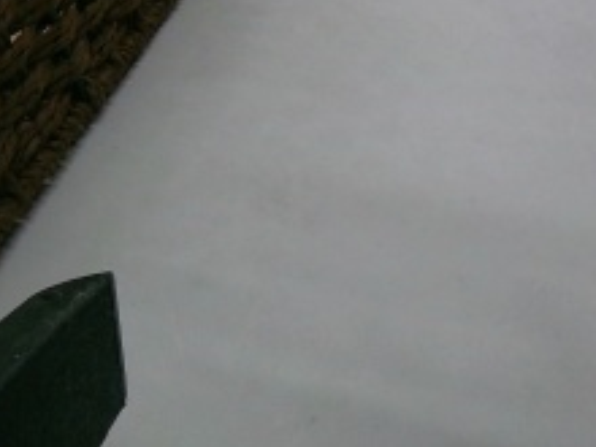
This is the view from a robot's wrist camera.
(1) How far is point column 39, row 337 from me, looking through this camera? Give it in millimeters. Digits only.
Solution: 68
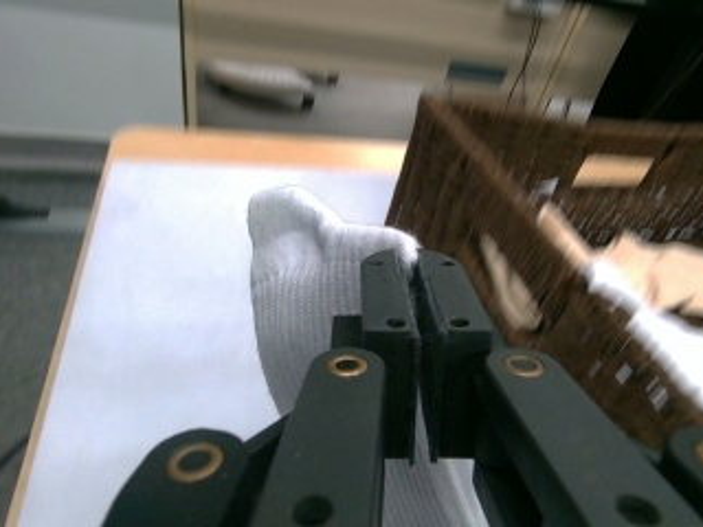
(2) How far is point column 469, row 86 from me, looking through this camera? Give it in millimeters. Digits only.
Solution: 1595
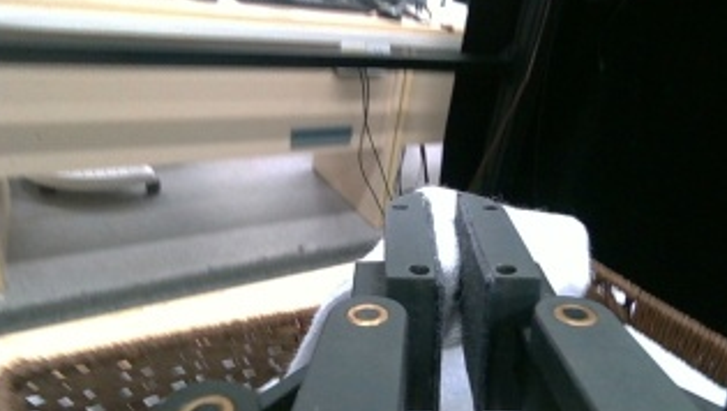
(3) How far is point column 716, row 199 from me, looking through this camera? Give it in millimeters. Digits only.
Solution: 1152
